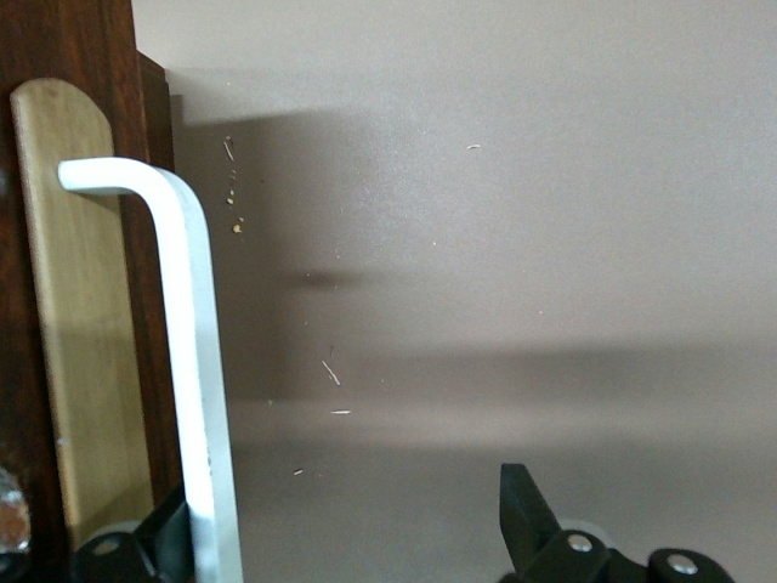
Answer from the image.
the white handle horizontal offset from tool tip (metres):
0.043 left
